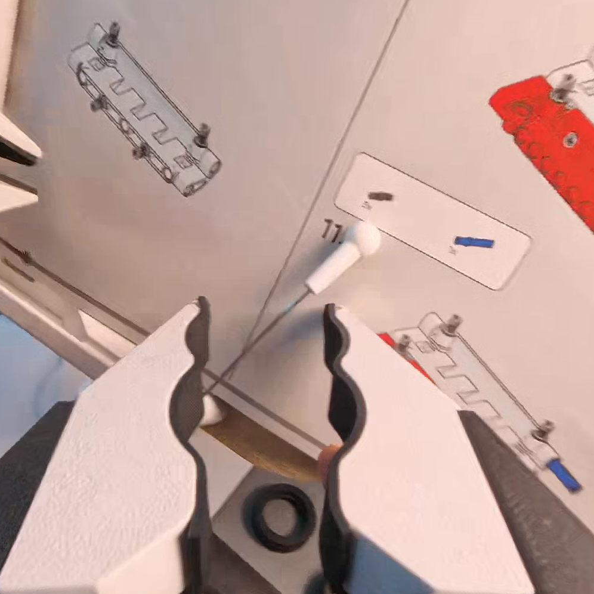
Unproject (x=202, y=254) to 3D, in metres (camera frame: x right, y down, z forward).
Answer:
(-0.033, -0.013, 0.163)

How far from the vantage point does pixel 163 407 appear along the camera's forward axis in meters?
0.09

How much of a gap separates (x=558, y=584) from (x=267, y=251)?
0.12 m

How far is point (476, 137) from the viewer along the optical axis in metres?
0.14

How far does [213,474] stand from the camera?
316mm

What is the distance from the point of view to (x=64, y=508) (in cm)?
6.7

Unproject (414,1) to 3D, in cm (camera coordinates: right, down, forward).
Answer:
(2.9, -7.4, 13.7)

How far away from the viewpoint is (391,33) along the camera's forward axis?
139 millimetres

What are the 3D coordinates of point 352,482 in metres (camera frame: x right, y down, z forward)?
(0.009, 0.031, 0.075)

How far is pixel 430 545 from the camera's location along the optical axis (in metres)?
0.07

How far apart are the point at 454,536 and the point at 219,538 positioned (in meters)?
0.26

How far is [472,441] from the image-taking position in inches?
3.35

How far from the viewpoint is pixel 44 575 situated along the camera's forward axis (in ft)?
0.19

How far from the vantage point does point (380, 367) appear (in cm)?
10.5
